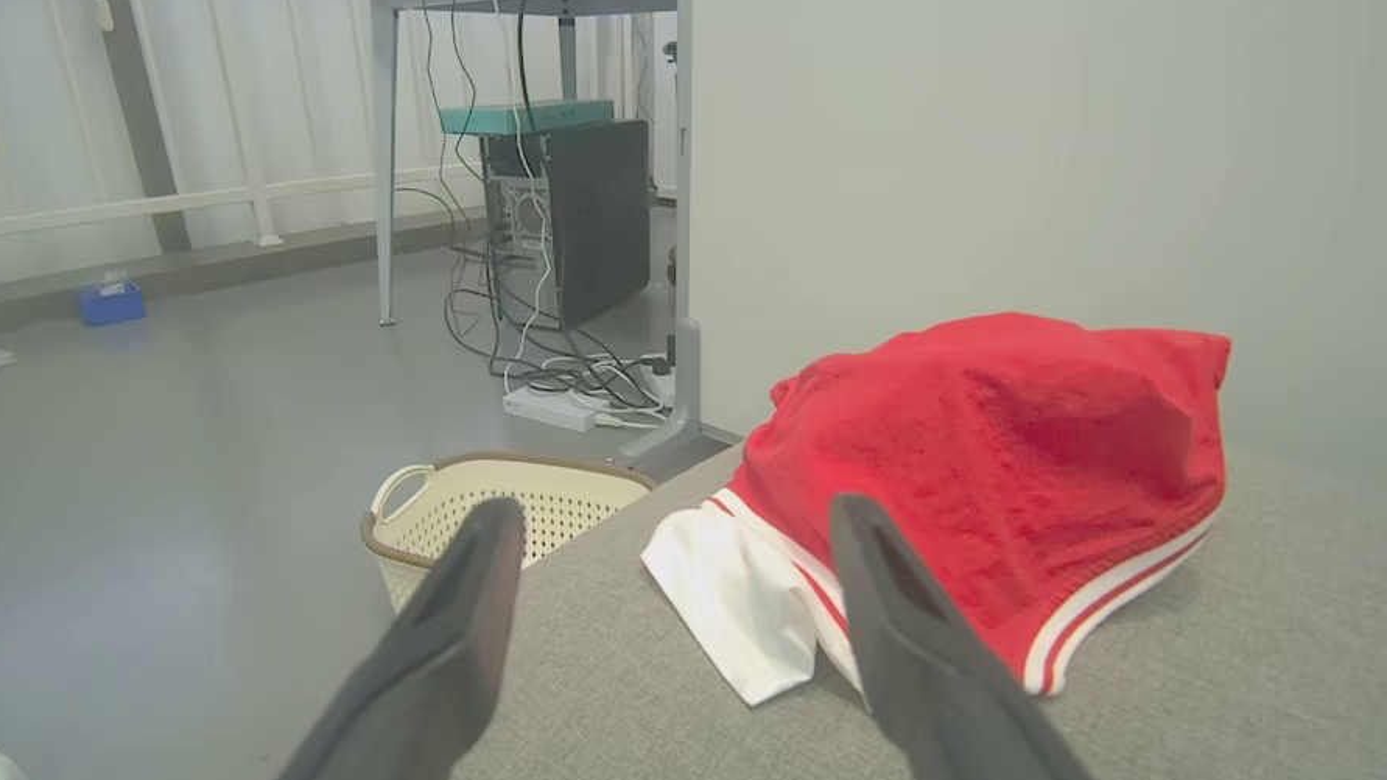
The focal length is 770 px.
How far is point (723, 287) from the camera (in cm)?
101.1
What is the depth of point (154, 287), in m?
1.744
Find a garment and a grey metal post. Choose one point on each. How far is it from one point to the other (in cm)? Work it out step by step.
Garment: at (1025, 427), depth ≈ 29.0 cm
Grey metal post: at (125, 45), depth ≈ 151.7 cm
Difference in the image plane ≈ 153.3 cm
Depth difference = 151.7 − 29.0 = 122.7 cm
Distance = √(difference in the image plane² + depth difference²) = √(153.3² + 122.7²) = 196.4 cm
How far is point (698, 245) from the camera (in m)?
1.011
